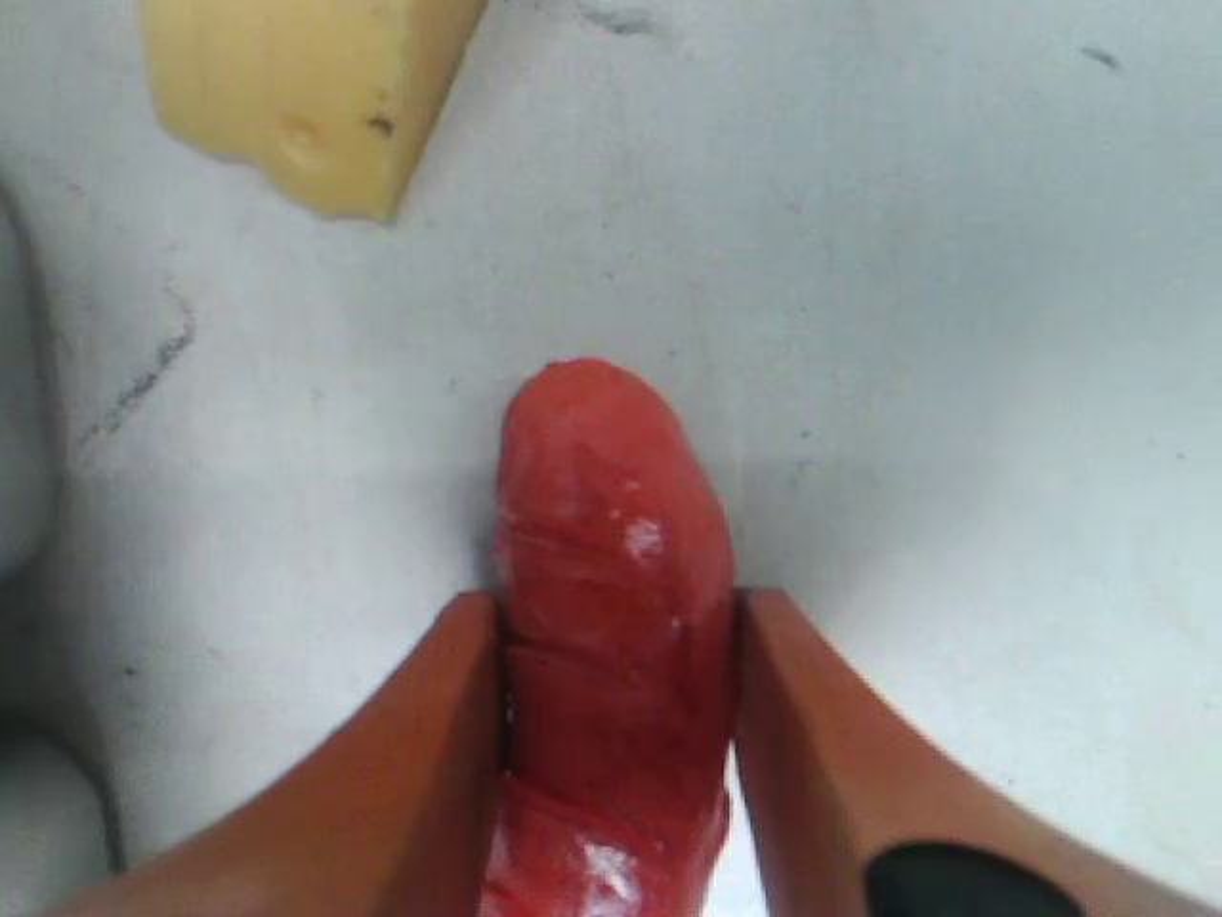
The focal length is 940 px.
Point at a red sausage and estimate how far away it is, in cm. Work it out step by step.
Location: (613, 533)
Opposite edges: (508, 636), (729, 645)
Size in pixels = sqrt((729 - 508)**2 + (645 - 636)**2) = 221 px
Real size ~ 2.5 cm
Depth = focal length * real size / size in pixels = 940 * 2.5 / 221 = 10.6 cm
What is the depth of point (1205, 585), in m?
0.124
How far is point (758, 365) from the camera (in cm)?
12.5
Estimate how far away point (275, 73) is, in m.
0.107
